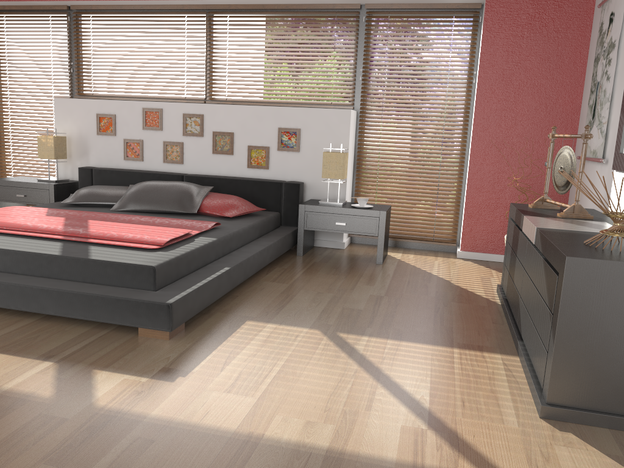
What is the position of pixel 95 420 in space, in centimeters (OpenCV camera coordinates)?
(-73, 63, 182)

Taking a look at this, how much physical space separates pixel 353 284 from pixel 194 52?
9.36 ft

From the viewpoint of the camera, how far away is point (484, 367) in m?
2.41

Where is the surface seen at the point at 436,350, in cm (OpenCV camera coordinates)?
(59, 55, 257)

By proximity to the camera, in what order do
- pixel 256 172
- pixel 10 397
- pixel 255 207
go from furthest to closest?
pixel 256 172 > pixel 255 207 > pixel 10 397

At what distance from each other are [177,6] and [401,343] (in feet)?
12.9

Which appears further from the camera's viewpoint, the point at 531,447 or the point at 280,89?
the point at 280,89

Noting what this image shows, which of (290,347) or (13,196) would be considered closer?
(290,347)

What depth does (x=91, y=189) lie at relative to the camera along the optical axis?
14.6 ft

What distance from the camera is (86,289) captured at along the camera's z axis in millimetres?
2623

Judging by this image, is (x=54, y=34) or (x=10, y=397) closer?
(x=10, y=397)

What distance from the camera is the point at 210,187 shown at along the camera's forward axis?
14.6 feet

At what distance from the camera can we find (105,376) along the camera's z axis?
7.01ft

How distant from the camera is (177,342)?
2.51 meters

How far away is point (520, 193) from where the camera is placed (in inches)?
175

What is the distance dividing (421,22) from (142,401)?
12.8ft

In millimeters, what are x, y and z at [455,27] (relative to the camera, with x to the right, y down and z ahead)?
(1212, -1743, 4566)

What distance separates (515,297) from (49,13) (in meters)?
5.11

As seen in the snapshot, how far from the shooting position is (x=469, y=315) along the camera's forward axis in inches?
123

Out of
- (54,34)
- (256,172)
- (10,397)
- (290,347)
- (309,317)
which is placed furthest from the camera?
(54,34)

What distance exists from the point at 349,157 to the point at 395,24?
47.1 inches

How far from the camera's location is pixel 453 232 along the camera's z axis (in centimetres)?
480

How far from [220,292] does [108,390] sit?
1.06 m
